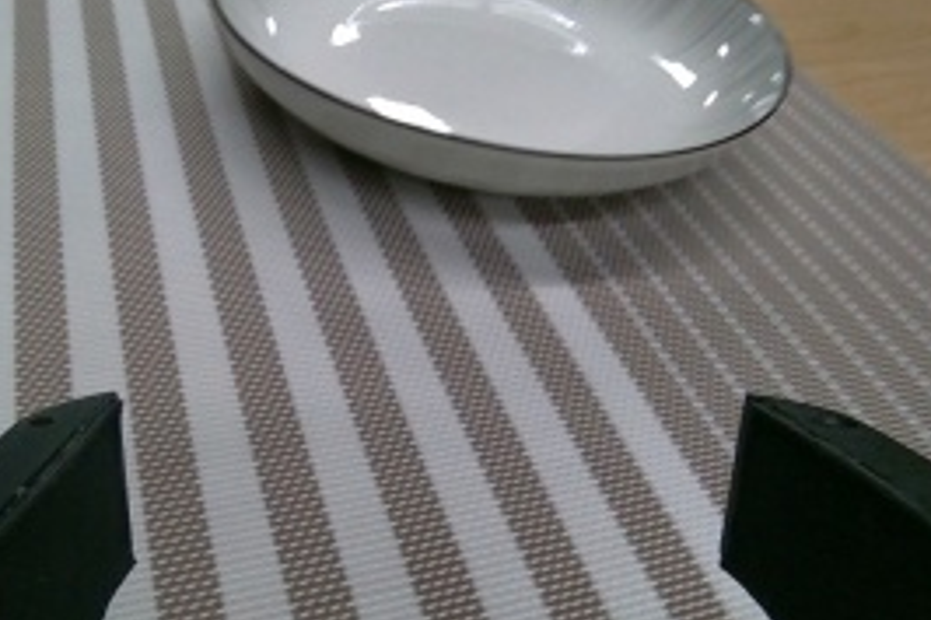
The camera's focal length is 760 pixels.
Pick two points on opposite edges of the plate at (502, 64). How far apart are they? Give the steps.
Physical size ≈ 15.1 cm
Edge pixels: (260, 84), (789, 84)
Size in pixels = 789 - 260 = 529 px
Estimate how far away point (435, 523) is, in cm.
14.8
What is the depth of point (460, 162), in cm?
19.0
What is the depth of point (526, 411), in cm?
16.9
